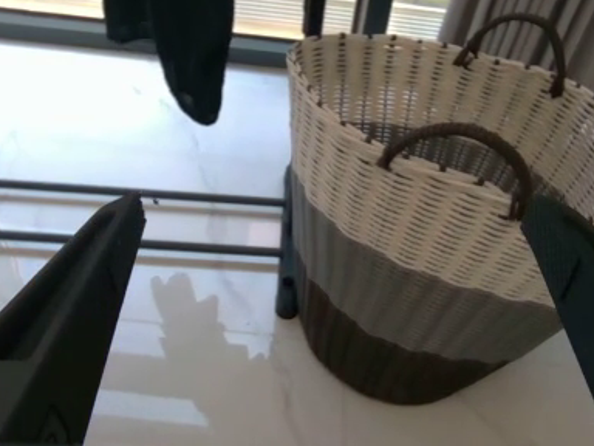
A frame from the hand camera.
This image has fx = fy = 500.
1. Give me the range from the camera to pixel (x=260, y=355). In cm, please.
Approx. 110.6 cm
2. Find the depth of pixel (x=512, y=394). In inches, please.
Approx. 44.2 in
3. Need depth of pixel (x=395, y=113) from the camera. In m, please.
Approx. 1.069 m
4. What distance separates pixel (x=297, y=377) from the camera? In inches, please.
Approx. 42.5 in
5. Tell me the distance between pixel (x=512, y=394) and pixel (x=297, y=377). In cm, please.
Approx. 48.6 cm
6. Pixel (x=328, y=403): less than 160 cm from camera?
Yes
